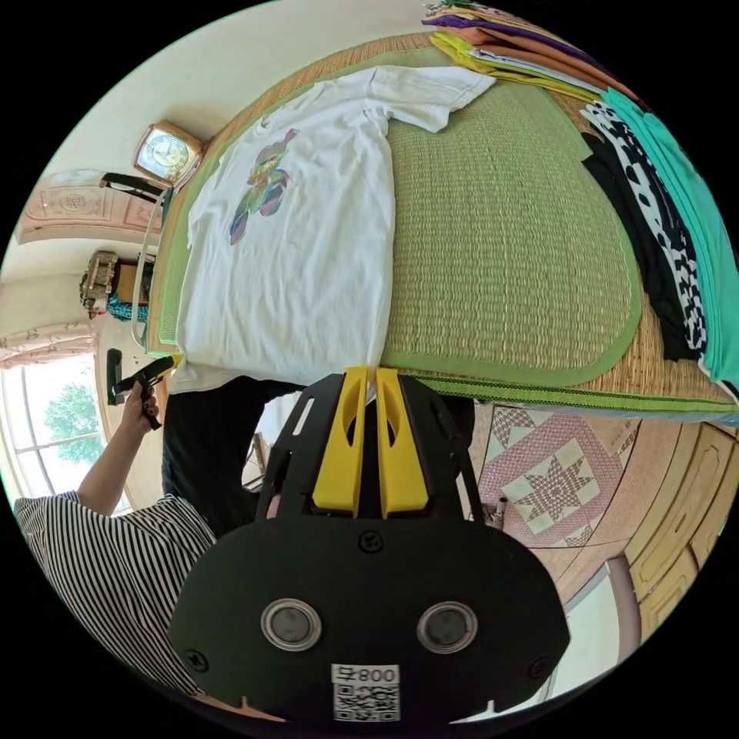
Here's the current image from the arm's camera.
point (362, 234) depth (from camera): 0.183 m
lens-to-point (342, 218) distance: 0.192 m
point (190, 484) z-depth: 0.288 m
